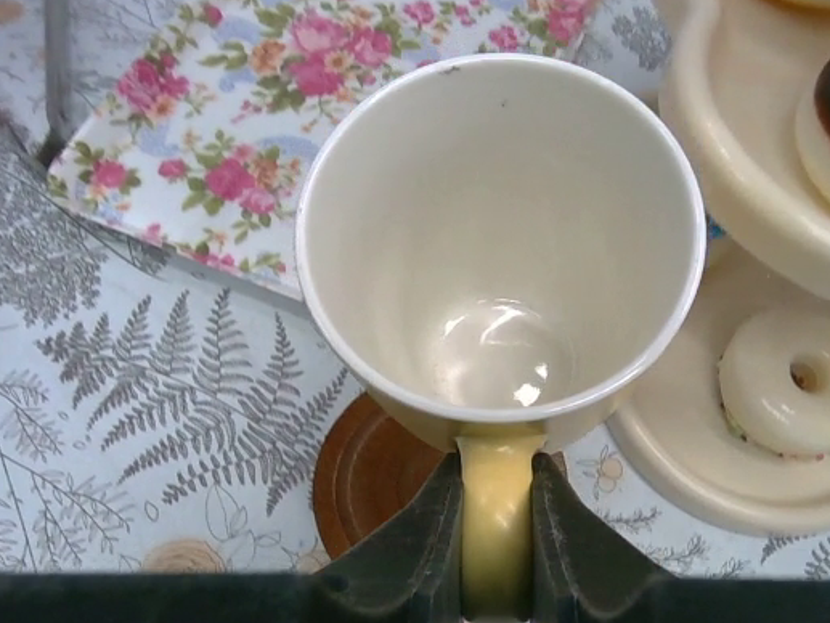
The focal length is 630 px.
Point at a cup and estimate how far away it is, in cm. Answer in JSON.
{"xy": [501, 228], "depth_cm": 17.0}
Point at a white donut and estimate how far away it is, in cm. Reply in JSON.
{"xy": [795, 384], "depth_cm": 29.2}
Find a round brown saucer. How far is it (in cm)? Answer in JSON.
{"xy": [373, 464], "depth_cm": 27.3}
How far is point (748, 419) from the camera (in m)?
0.277
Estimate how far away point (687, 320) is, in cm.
31.5
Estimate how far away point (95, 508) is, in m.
0.269
